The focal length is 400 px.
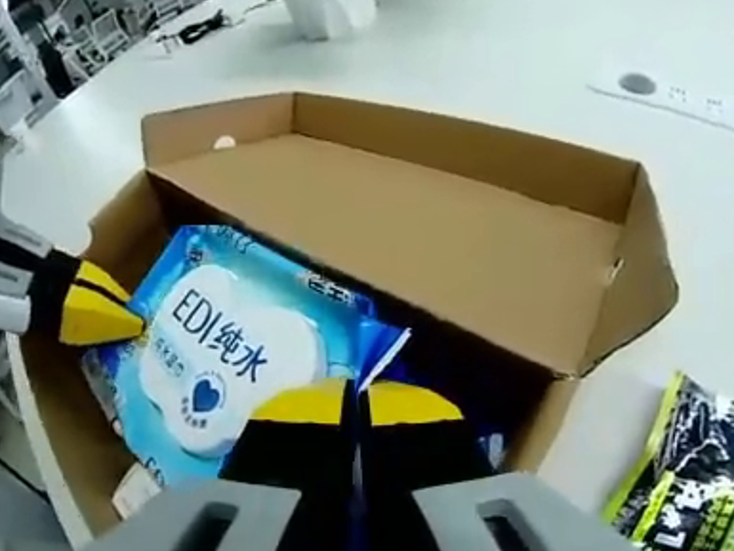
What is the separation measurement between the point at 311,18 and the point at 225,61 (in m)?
0.206

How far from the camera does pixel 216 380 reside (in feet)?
0.496

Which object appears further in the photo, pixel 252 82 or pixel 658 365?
pixel 252 82

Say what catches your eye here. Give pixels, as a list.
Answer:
- printed pouch (727,487)

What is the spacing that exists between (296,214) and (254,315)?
0.196 feet

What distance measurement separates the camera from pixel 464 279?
0.504 ft

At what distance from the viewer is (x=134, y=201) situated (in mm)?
256

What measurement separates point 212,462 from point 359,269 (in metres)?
0.096

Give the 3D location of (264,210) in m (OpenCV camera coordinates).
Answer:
(-0.052, -0.032, 0.198)

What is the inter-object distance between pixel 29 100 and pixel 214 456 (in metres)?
2.379

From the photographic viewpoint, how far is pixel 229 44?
2.284ft

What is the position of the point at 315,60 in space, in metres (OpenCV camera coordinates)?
(-0.073, -0.301, 0.504)

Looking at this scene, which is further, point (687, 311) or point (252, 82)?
point (252, 82)

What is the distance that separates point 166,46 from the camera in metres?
0.850

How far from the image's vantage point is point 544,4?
0.447 meters

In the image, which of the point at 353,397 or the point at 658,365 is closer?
the point at 353,397

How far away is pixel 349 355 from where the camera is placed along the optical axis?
13.6 centimetres

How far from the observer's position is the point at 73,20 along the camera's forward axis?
12.739ft
